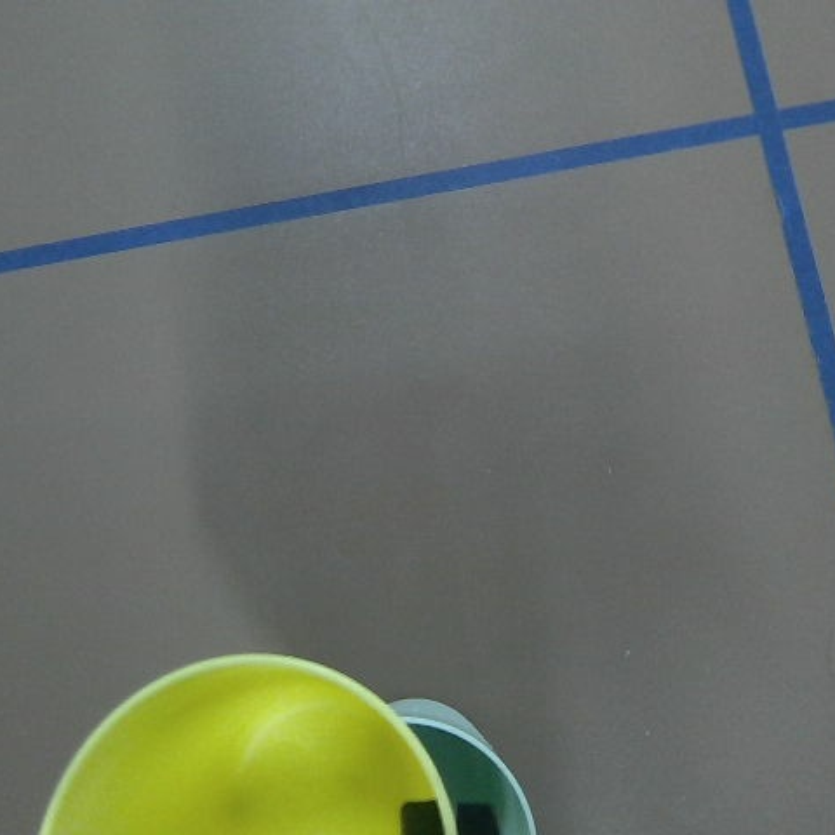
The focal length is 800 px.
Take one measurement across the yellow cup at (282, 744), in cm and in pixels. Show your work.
Physical size ≈ 7.3 cm
Endpoints: (84, 744), (421, 744)
Size in pixels = 421 - 84 = 337 px
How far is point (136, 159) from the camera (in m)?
0.379
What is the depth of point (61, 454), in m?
0.362
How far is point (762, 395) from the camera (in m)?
0.340
